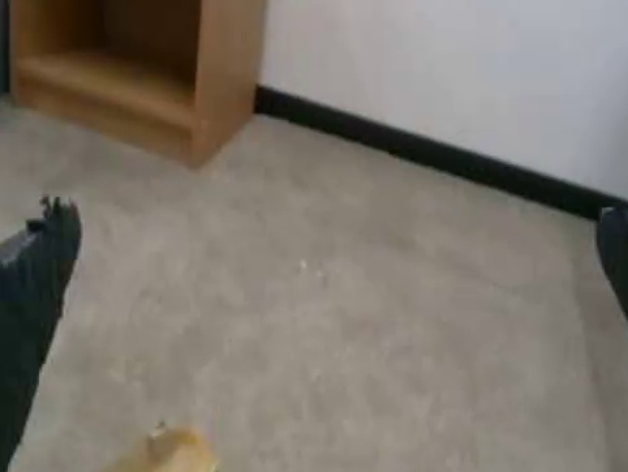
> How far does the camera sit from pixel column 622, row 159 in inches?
Approx. 49.6 in.
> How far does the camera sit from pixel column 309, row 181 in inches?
Approx. 47.0 in.
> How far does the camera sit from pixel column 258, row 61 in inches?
Approx. 54.5 in.
